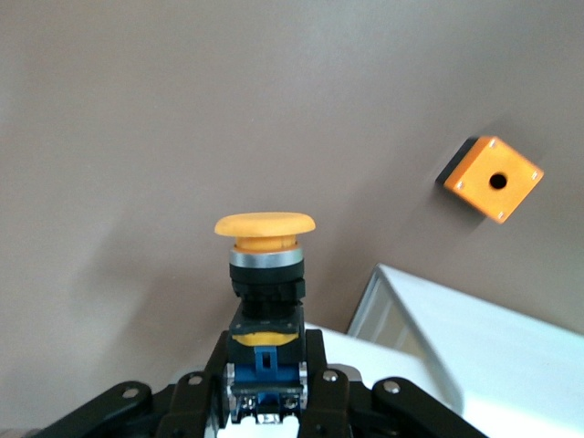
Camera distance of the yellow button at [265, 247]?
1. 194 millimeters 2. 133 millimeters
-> 2.
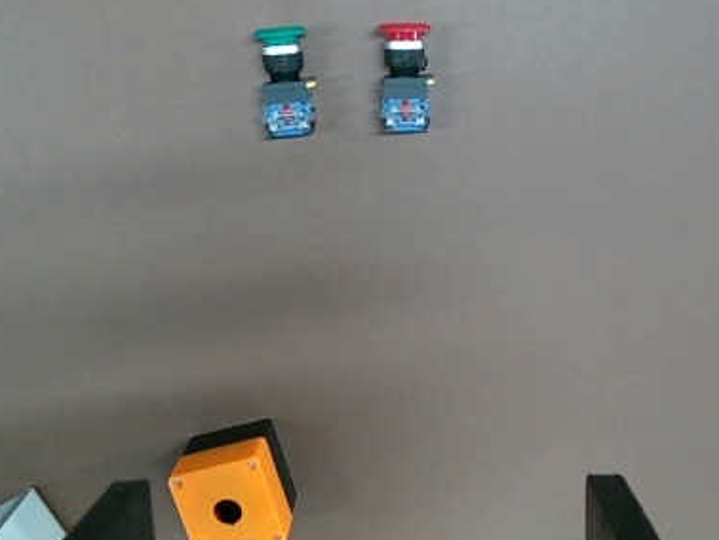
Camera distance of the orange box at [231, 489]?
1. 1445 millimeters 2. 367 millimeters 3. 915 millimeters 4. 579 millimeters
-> 4.
